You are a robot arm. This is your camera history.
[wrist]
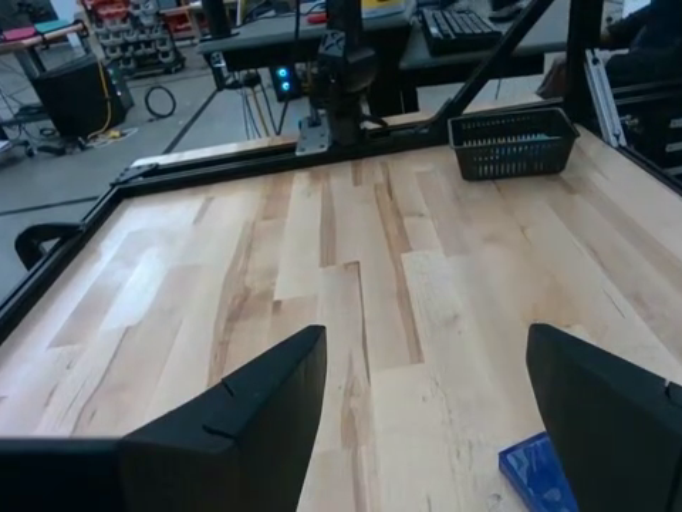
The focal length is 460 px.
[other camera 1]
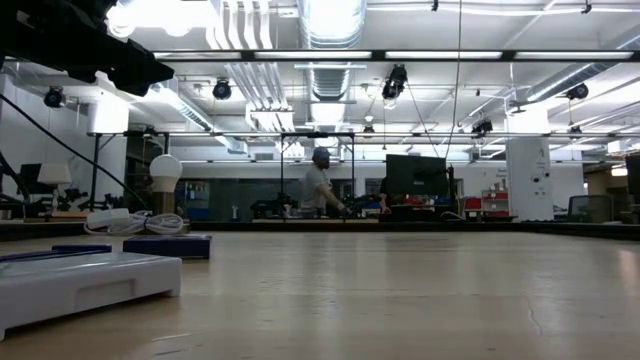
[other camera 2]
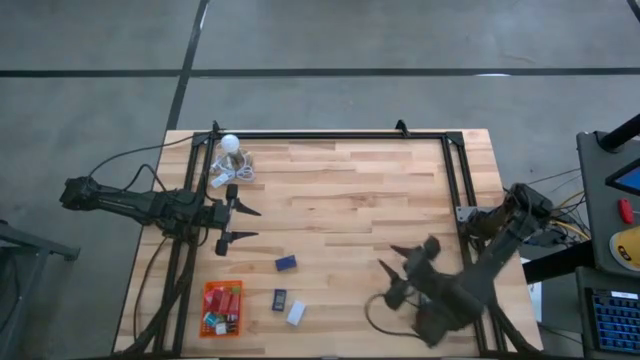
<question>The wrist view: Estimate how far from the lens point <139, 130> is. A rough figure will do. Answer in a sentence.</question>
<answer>The camera is 168 inches from point <139, 130>.</answer>
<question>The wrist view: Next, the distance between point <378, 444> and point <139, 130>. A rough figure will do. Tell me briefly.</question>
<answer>Close to 178 inches.</answer>
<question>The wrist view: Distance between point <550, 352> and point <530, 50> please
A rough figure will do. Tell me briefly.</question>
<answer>37 inches</answer>
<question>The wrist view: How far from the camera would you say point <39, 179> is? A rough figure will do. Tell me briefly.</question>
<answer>Estimated at 144 inches.</answer>
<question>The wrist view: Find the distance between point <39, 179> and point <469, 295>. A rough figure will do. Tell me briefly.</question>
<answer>Somewhere around 160 inches.</answer>
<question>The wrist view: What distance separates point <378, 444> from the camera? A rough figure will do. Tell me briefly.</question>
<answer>12 inches, roughly.</answer>
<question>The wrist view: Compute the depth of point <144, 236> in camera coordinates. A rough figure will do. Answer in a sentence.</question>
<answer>I'd say 25 inches.</answer>
